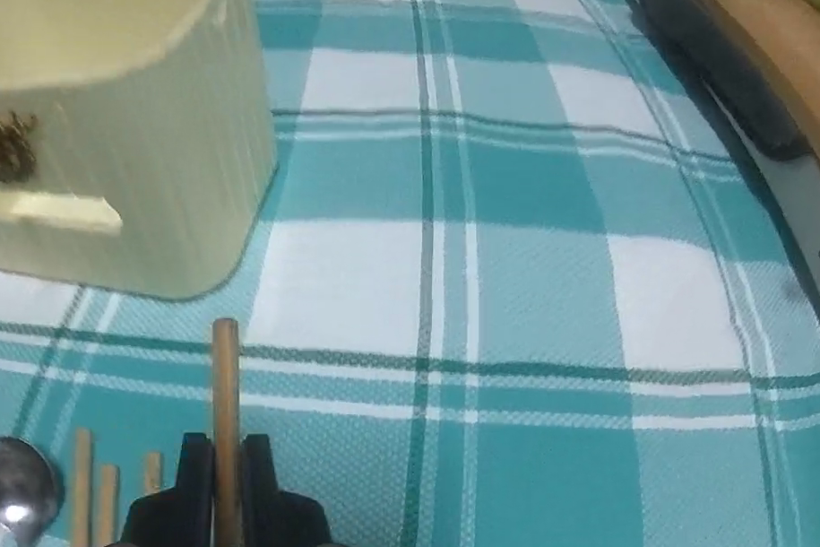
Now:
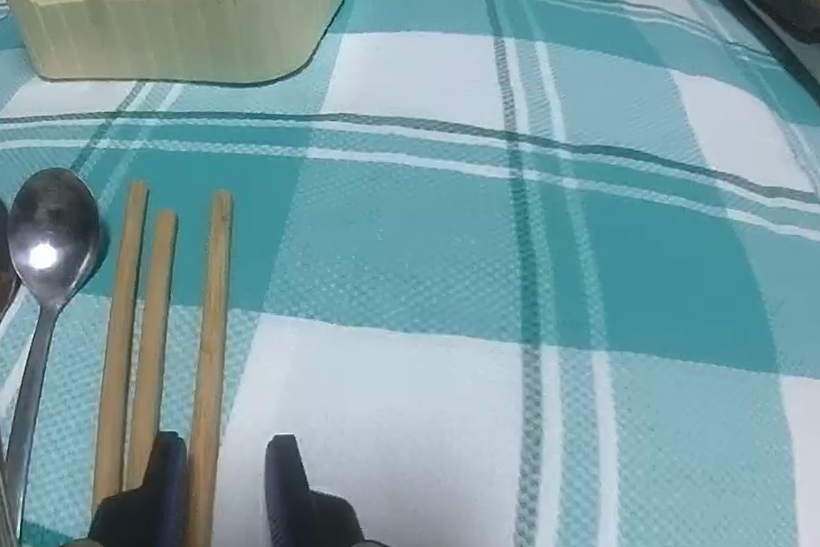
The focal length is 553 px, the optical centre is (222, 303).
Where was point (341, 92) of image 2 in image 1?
[264, 317]
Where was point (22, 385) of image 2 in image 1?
out of view
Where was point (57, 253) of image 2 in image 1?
[24, 511]
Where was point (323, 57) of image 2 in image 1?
[252, 260]
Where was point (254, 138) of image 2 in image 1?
[182, 377]
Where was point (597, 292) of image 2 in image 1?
[470, 542]
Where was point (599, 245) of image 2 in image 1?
[483, 491]
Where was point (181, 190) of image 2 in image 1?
[120, 438]
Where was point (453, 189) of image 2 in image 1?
[356, 440]
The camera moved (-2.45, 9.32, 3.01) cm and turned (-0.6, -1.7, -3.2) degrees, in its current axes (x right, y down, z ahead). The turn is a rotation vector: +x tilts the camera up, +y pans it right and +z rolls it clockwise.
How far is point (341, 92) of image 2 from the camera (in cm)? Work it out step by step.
In image 1: (264, 317)
Lens distortion: too large to triangulate
Depth ≈ 21.9 cm
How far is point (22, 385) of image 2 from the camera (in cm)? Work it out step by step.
In image 1: out of view, so can't triangulate
Depth ≈ 15.8 cm
